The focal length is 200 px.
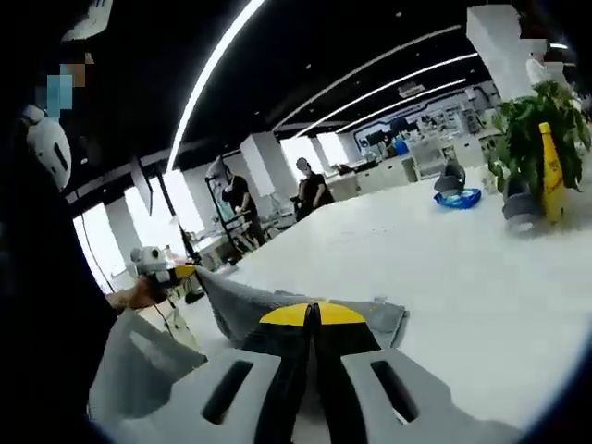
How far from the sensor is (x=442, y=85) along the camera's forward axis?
4088mm

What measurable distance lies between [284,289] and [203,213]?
4.502m

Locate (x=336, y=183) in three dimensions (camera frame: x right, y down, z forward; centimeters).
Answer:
(51.6, -55.6, 334.2)

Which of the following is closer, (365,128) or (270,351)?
(270,351)

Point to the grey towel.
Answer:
(242, 304)

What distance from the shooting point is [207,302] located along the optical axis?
0.595 m

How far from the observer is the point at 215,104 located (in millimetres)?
2708

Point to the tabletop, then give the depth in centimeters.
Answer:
[444,268], 30.5 centimeters

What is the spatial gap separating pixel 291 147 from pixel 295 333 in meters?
5.676

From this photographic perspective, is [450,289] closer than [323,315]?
No

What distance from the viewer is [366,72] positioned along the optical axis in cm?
325.6

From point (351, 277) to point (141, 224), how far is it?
4.708 meters

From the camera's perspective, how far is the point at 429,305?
0.247 m

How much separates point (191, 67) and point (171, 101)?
688 millimetres

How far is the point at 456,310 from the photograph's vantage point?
205mm

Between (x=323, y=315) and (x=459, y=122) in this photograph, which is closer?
(x=323, y=315)

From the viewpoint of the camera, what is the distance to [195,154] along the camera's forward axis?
404.4cm

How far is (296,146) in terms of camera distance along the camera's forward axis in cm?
545.0

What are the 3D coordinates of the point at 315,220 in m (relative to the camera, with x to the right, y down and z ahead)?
(0.055, 0.029, 1.149)
